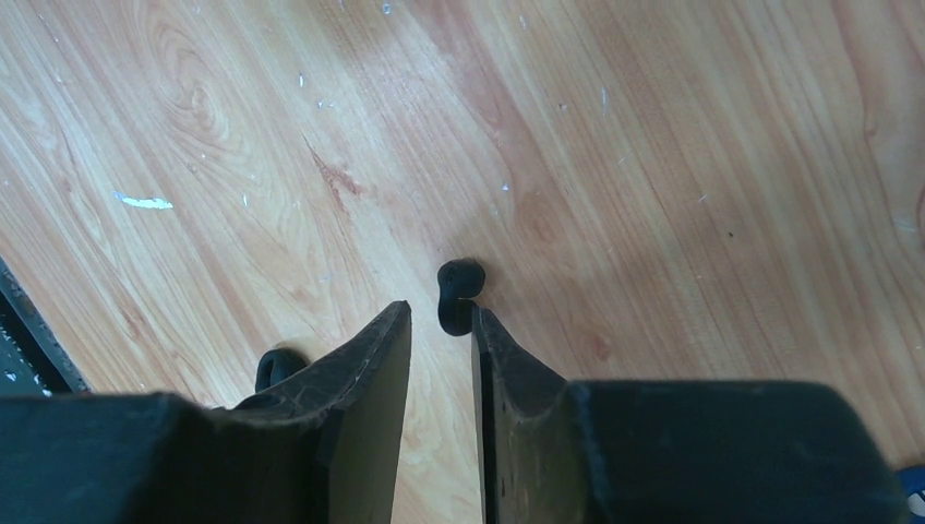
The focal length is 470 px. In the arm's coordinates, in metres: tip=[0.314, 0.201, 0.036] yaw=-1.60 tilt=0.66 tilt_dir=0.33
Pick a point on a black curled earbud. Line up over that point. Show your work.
Black curled earbud: at (460, 275)
Where the gripper would land: (453, 299)
Offset right in the picture ≈ 0.002 m
Offset up in the picture ≈ 0.008 m
Picture right, in the arm's axes = (cos(yaw), sin(yaw)) = (cos(-1.60), sin(-1.60)) = (-0.029, -1.000)
Picture up, in the arm's axes = (-sin(yaw), cos(yaw)) = (1.000, -0.029)
Move = offset right · picture right + offset up · picture up = 0.002 · (-0.029, -1.000) + 0.008 · (1.000, -0.029) = (0.008, -0.002) m
Target = tip + move = (0.314, 0.201) + (0.008, -0.002) = (0.322, 0.199) m
Length of the move = √(0.008² + (-0.002)²) = 0.008 m
Already lined up (within 0.02 m)? 0.008 < 0.02, so yes
